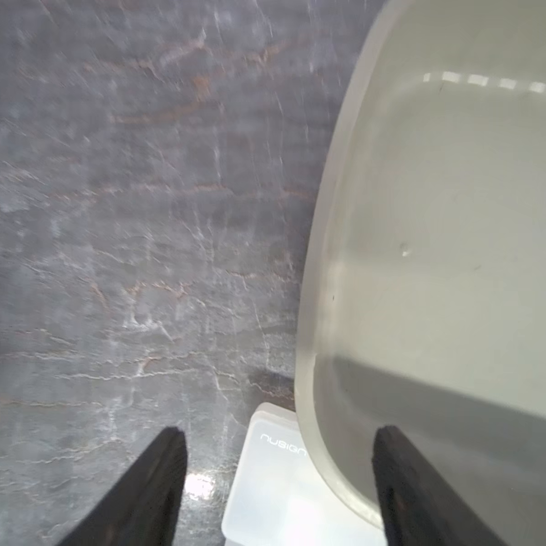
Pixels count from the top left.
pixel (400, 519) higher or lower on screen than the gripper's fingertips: lower
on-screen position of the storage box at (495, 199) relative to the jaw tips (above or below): above
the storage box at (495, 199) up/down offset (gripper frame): up by 37 mm
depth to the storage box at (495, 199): 195 mm
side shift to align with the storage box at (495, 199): right by 141 mm
